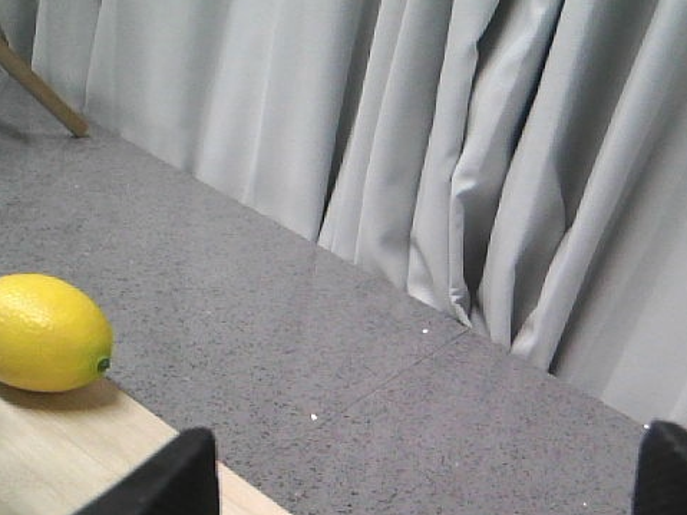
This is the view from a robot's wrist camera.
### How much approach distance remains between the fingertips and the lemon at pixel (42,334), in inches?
~10.3in.

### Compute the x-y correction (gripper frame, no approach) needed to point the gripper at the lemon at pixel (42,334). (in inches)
8.5in left / 3.7in down.

